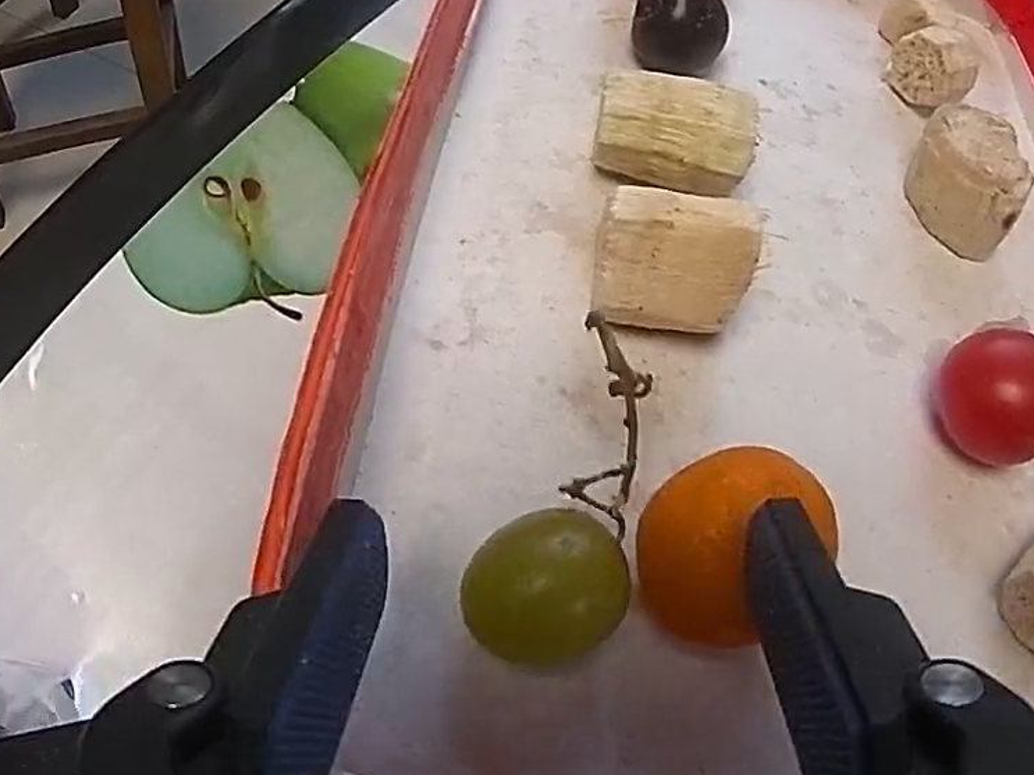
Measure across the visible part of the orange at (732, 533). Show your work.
True size ≈ 3.7 cm
Endpoints: (656, 626), (795, 459)
Apparent size = √((795 - 656)² + (626 - 459)²) = 217 px
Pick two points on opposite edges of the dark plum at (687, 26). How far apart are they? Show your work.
True size ≈ 2.6 cm
Endpoints: (632, 16), (728, 34)
Apparent size = √((728 - 632)² + (34 - 16)²) = 98 px
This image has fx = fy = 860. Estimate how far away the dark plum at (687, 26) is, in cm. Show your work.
Distance = focal length × true size / apparent size = 860 × 2.6 / 98 = 22.8 cm
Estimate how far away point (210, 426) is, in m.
0.15
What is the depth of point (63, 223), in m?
0.18
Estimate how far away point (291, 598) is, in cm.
9.3
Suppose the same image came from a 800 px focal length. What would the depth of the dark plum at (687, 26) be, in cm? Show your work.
Distance = focal length × true size / apparent size = 800 × 2.6 / 98 = 21.2 cm
